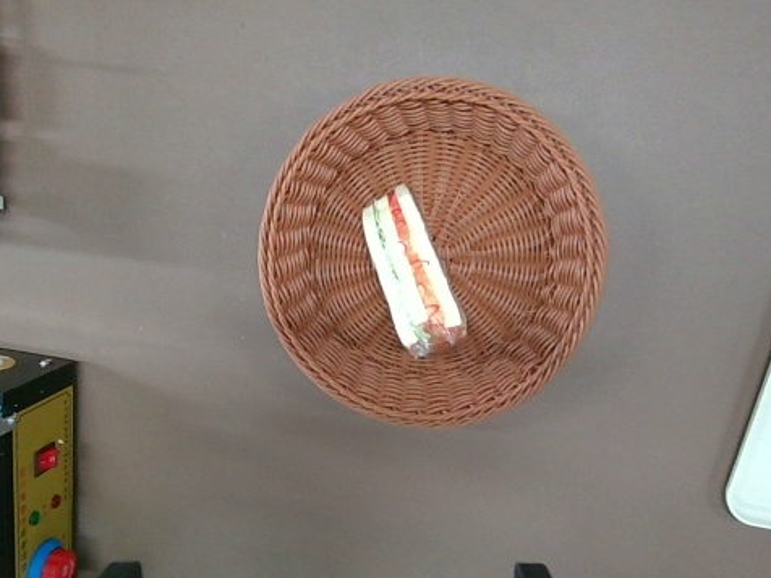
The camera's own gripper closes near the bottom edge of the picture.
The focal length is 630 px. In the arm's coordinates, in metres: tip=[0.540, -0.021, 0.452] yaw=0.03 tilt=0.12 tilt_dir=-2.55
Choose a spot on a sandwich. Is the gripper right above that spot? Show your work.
Sandwich: pixel (412, 276)
Going straight down, the gripper lands at: (405, 342)
Gap right in the image: about 0.003 m
Gap up in the image: about 0.047 m
Image right, in the arm's axes = (cos(yaw), sin(yaw)) = (cos(0.03), sin(0.03)) = (1.000, 0.030)
Image up, in the arm's axes = (-sin(yaw), cos(yaw)) = (-0.030, 1.000)
Move = gap right * image right + gap up * image up = 0.003 * (1.000, 0.030) + 0.047 * (-0.030, 1.000) = (0.002, 0.047) m
Goal = tip + move = (0.540, -0.021) + (0.002, 0.047) = (0.542, 0.026) m
Distance to move = sqrt(0.002^2 + 0.047^2) = 0.047 m
Lined up (within 0.02 m)? 0.047 >= 0.02, so no
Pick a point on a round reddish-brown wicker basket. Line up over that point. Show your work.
Round reddish-brown wicker basket: pixel (329, 347)
Going straight down, the gripper lands at: (405, 342)
Gap right in the image: about -0.078 m
Gap up in the image: about -0.025 m
Image right, in the arm's axes = (cos(yaw), sin(yaw)) = (cos(0.03), sin(0.03)) = (1.000, 0.030)
Image up, in the arm's axes = (-sin(yaw), cos(yaw)) = (-0.030, 1.000)
Move = gap right * image right + gap up * image up = -0.078 * (1.000, 0.030) + (-0.025) * (-0.030, 1.000) = (-0.077, -0.027) m
Goal = tip + move = (0.540, -0.021) + (-0.077, -0.027) = (0.463, -0.048) m
Distance to move = sqrt((-0.077)^2 + (-0.027)^2) = 0.082 m
Lined up before moving (within 0.02 m)? 0.082 >= 0.02, so no
